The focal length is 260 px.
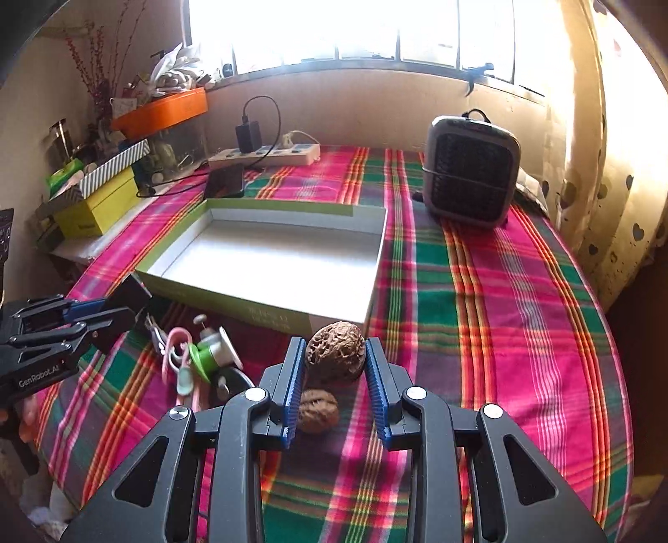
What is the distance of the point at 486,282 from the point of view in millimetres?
226

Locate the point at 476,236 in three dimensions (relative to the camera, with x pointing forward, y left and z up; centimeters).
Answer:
(28.0, -17.9, 5.5)

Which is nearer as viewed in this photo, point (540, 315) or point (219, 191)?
point (540, 315)

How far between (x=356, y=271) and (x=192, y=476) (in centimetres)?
21.5

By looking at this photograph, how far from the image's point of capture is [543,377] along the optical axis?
148mm

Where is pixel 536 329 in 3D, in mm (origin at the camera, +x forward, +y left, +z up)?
(181, -191, -46)

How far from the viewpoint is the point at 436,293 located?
0.221 metres

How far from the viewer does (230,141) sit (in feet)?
1.998

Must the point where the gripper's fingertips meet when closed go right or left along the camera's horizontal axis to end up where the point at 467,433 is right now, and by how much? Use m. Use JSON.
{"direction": "right", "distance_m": 0.040}

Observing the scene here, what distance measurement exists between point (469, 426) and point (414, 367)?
11.5 centimetres

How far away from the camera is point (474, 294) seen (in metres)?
0.216

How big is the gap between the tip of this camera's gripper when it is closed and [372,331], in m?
0.075

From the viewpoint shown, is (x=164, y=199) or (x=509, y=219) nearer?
(x=509, y=219)

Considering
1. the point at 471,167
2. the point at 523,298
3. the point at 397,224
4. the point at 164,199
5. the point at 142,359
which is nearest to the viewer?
the point at 142,359

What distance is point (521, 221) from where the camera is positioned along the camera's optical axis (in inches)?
12.28

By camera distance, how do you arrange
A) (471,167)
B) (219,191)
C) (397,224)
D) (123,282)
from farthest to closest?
(219,191) > (397,224) > (471,167) > (123,282)

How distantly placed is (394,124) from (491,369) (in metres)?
0.556

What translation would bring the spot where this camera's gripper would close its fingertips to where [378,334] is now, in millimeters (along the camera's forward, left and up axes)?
(67, -35, -6)

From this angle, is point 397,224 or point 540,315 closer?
point 540,315

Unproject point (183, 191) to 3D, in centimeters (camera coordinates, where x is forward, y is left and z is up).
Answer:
(43.4, 30.0, 17.9)

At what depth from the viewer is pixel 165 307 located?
0.739ft

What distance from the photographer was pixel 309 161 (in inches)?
18.08

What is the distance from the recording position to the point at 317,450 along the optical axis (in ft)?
0.443

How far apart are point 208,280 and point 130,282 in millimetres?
97

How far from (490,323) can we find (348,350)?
0.160 meters

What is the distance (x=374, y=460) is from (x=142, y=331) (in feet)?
0.780

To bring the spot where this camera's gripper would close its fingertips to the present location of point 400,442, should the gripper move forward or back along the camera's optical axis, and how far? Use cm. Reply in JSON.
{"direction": "back", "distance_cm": 6.6}
